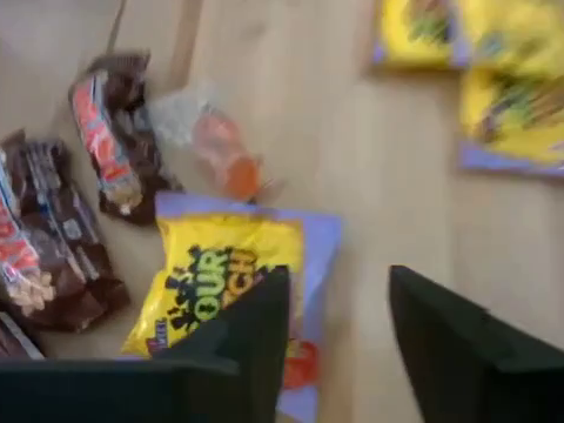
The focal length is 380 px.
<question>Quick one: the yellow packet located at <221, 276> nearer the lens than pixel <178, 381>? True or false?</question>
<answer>False.</answer>
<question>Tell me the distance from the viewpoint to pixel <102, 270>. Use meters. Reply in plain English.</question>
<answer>The camera is separated from pixel <102, 270> by 0.154 m.</answer>
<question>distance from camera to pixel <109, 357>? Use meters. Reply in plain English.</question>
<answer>Relative to the camera, pixel <109, 357> sits at a depth of 0.159 m.</answer>
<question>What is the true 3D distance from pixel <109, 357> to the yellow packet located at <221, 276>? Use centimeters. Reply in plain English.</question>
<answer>The distance from pixel <109, 357> to the yellow packet located at <221, 276> is 5.9 cm.</answer>
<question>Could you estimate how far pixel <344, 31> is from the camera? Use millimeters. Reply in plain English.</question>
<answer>From the lens, pixel <344, 31> is about 209 mm away.</answer>
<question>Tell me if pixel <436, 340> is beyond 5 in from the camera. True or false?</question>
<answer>False.</answer>
